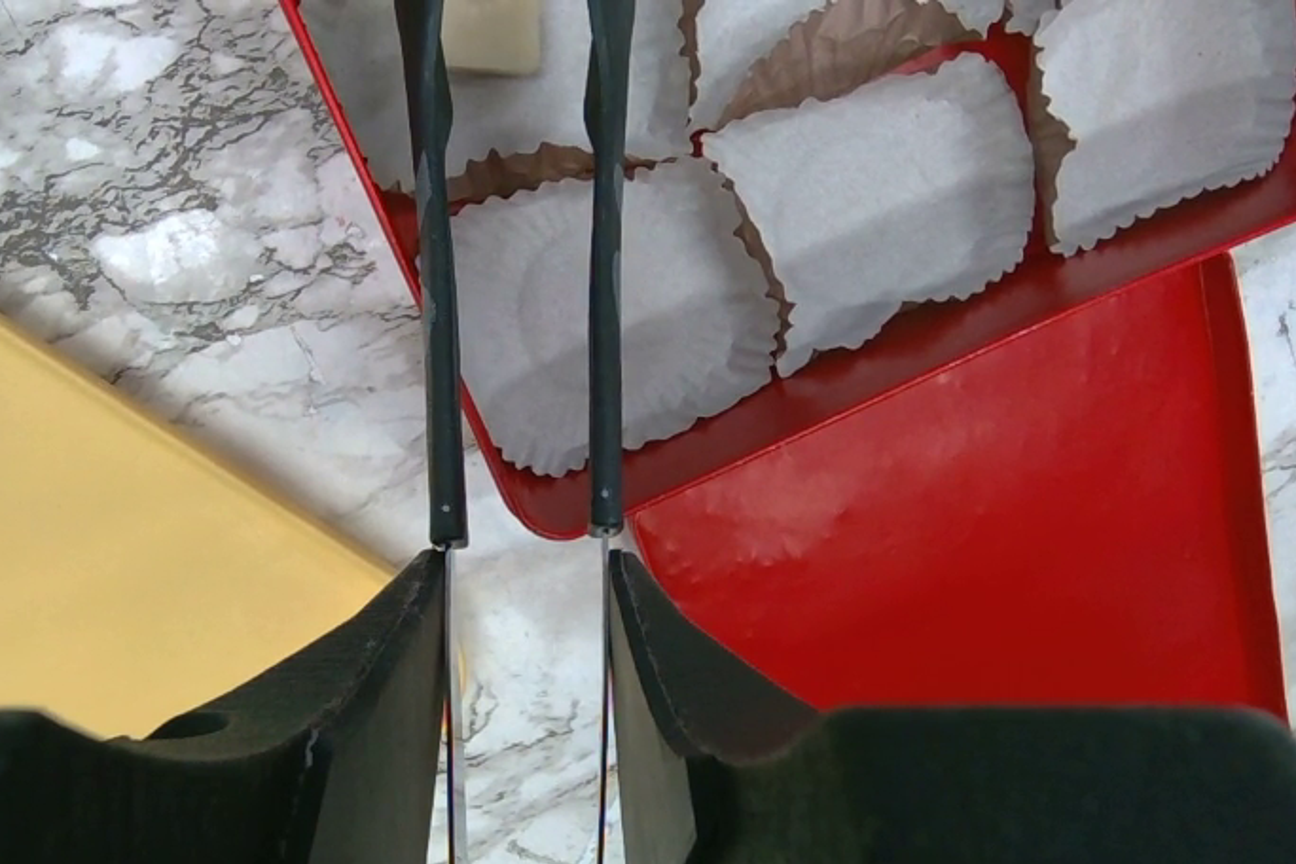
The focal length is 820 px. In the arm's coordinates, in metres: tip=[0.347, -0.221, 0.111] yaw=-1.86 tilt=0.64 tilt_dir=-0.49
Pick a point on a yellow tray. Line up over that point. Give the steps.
Yellow tray: at (101, 576)
Where the gripper would land: (511, 511)
Gap right in the image ≈ -0.111 m
Gap up in the image ≈ -0.033 m
Image right, in the arm's axes = (cos(yaw), sin(yaw)) = (cos(-1.86), sin(-1.86)) = (-0.285, -0.958)
Image up, in the arm's axes = (-sin(yaw), cos(yaw)) = (0.958, -0.285)
Move = gap right · image right + gap up · image up = -0.111 · (-0.285, -0.958) + (-0.033) · (0.958, -0.285) = (0.000, 0.116) m
Goal = tip + move = (0.347, -0.221) + (0.000, 0.116) = (0.347, -0.105) m
Distance to move = √(0.000² + 0.116²) = 0.116 m
Lined up already (within 0.02 m)? 0.116 ≥ 0.02, so no
